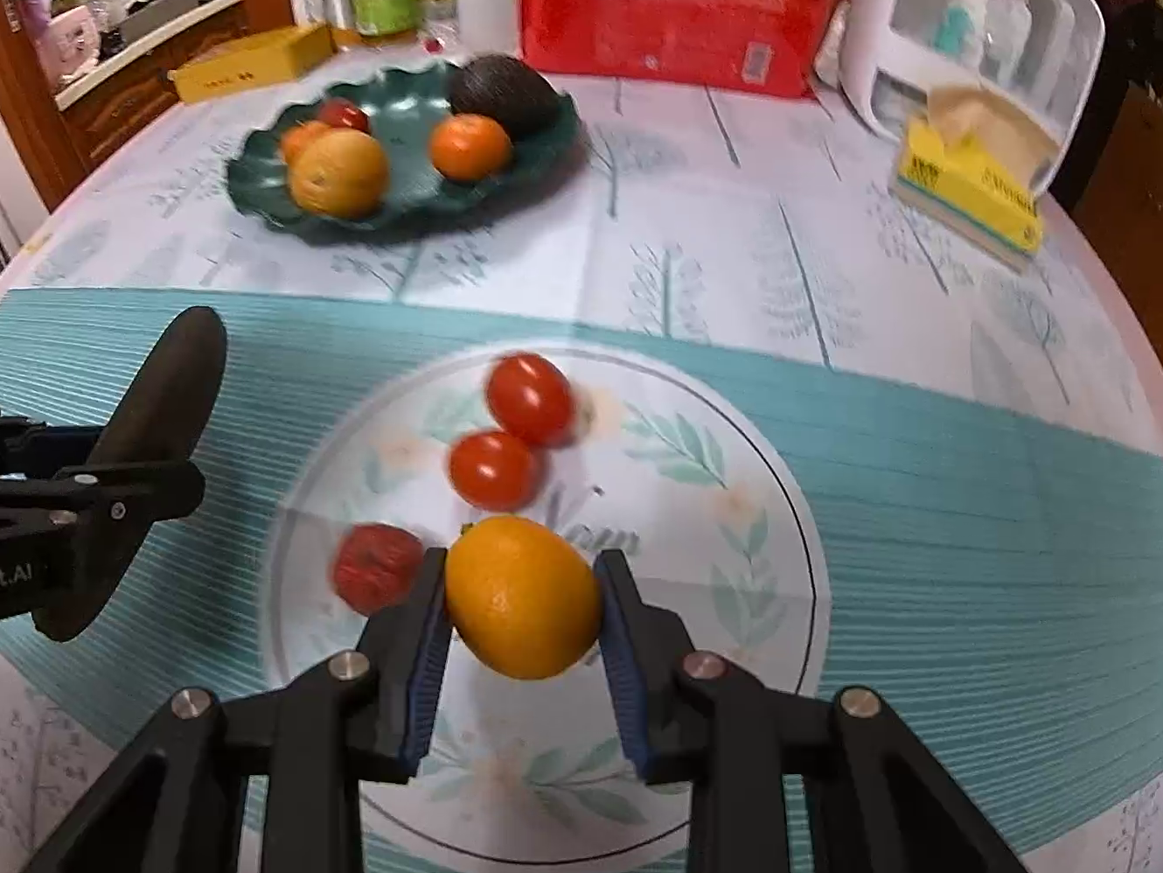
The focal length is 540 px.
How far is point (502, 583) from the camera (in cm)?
9.5
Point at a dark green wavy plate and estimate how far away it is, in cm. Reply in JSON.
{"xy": [407, 104], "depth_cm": 36.7}
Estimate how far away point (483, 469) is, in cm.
17.4
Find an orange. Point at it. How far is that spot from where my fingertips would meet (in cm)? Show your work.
Where the fingertips would meet: pixel (527, 571), depth ~ 12.9 cm
Orange: pixel (523, 597), depth ~ 9.3 cm
Forward = object depth - fingertip depth = 9.3 - 12.9 = -3.6 cm
Right of the fingertips ~ -0.1 cm
Down from the fingertips ~ -0.5 cm
Straight-line distance = sqrt(forward**2 + right**2 + down**2) = sqrt((-3.6)**2 + (-0.1)**2 + (-0.5)**2) = 3.6 cm
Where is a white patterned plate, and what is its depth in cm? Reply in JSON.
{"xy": [528, 787], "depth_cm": 13.5}
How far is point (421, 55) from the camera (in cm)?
47.2
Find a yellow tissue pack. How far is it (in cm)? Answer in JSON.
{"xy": [926, 167], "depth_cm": 28.0}
